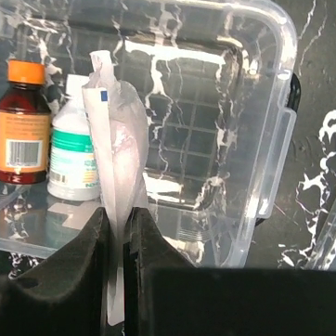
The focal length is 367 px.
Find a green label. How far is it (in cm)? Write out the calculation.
Location: (72, 156)
Endpoints: (72, 187), (78, 134)
Size in the image = sqrt((78 - 72)^2 + (187 - 134)^2) = 53 px
True size: about 4.3 cm
Distance = focal length * true size / size in the image = 367 * 4.3 / 53 = 29.8 cm
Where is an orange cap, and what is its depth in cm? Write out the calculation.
Location: (26, 72)
Endpoints: (7, 70), (43, 74)
Size in the image = sqrt((43 - 7)^2 + (74 - 70)^2) = 36 px
True size: about 2.8 cm
Distance = focal length * true size / size in the image = 367 * 2.8 / 36 = 28.5 cm
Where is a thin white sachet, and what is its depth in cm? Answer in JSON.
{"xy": [117, 124], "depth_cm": 13.6}
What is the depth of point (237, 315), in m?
0.031
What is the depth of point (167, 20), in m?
0.236
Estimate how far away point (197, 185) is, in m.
0.329
